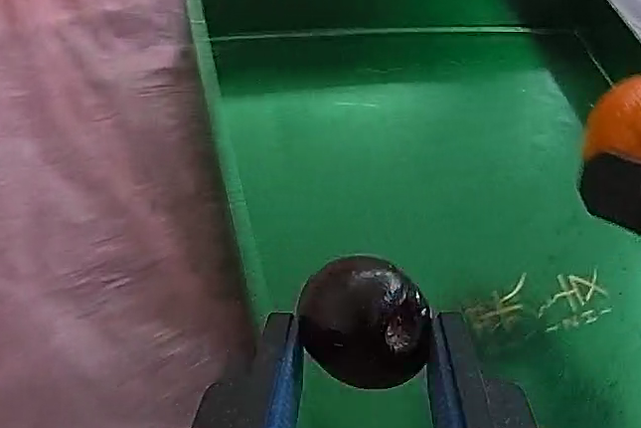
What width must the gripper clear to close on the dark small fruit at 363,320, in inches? 1.0
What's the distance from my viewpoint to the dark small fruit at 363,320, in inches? 4.4
